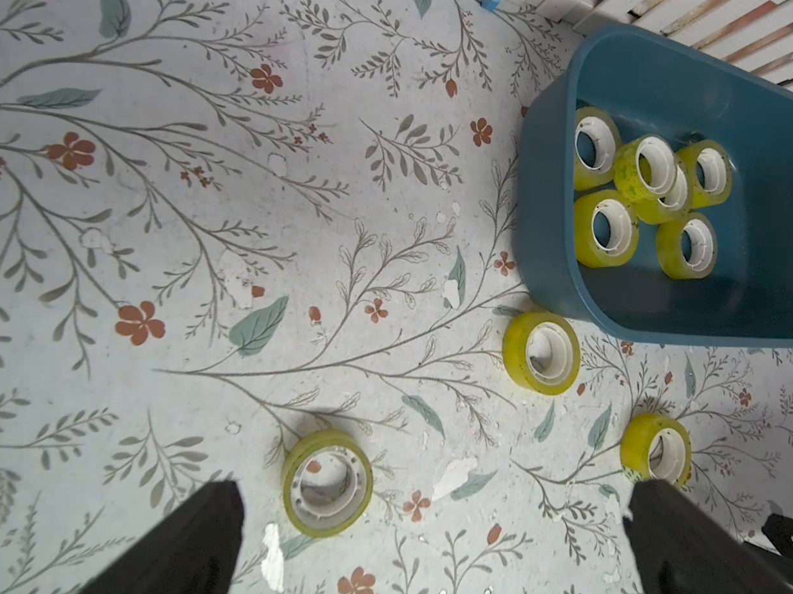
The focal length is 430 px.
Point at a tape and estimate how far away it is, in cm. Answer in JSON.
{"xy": [329, 478], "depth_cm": 22.6}
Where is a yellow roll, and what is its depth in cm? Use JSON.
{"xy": [655, 448], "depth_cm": 32.2}
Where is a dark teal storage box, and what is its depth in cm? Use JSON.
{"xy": [668, 92], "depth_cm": 30.1}
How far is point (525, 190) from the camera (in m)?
0.268
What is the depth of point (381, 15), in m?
0.257
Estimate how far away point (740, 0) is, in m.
0.280
